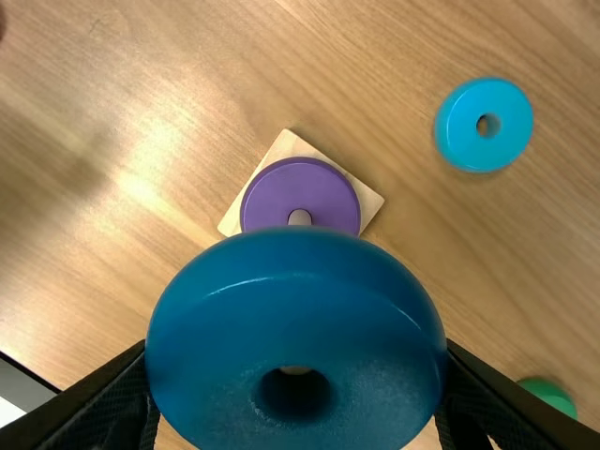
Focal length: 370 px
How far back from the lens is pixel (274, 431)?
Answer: Somewhere near 3.5 inches.
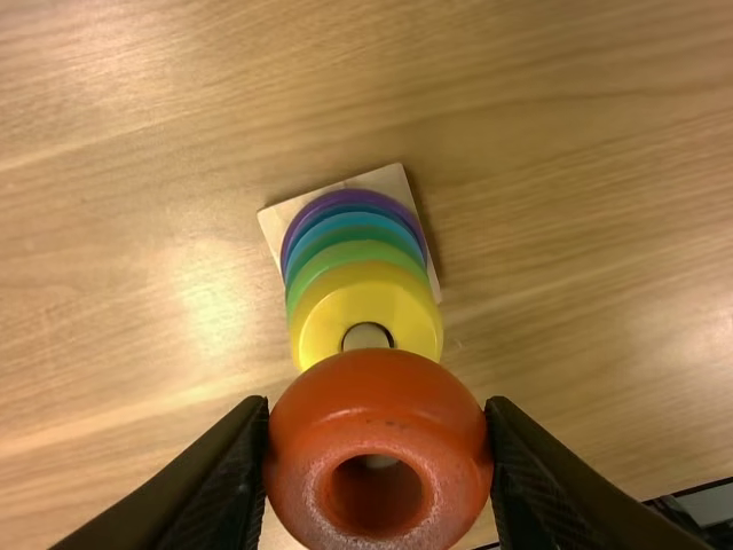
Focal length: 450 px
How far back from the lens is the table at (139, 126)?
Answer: Somewhere near 9.7 inches.
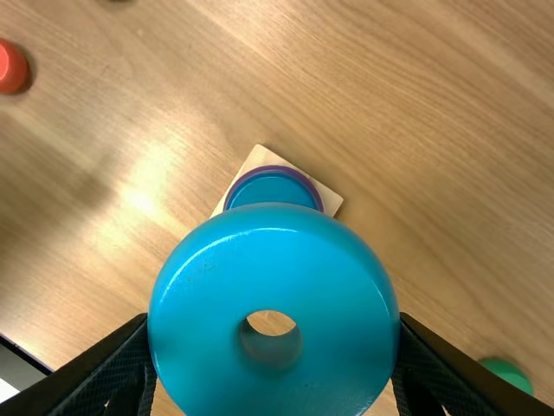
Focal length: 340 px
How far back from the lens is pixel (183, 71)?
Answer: Somewhere near 11.1 inches.
